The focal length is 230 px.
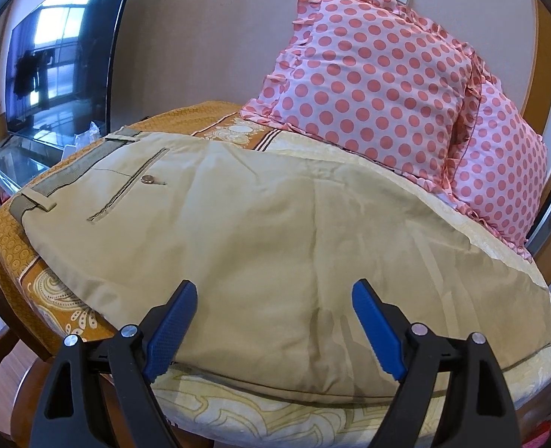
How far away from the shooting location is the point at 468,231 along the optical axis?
342 mm

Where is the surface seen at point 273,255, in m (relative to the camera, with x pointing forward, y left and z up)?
(0.153, 0.001, -0.021)

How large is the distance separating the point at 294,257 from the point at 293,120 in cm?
38.0

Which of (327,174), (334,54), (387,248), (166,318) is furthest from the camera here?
(334,54)

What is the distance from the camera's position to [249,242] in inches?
6.12

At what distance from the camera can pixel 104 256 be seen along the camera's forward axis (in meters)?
0.105

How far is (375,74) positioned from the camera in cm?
37.3

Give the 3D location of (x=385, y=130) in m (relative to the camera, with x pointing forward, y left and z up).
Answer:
(0.409, -0.225, 0.192)

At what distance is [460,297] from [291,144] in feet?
1.102

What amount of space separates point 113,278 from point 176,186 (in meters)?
0.099

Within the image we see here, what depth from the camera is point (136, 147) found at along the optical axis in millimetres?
211

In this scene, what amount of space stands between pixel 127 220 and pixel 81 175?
93 mm

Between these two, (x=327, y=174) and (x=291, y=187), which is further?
(x=327, y=174)

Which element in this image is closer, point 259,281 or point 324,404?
point 324,404

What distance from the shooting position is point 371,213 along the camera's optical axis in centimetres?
24.4

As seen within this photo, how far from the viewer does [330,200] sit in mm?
231

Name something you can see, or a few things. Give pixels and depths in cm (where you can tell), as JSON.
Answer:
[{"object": "TV", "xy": [52, 61]}, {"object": "yellow bedspread", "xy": [276, 419], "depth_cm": 8.1}]

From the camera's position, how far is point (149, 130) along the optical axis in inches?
11.66
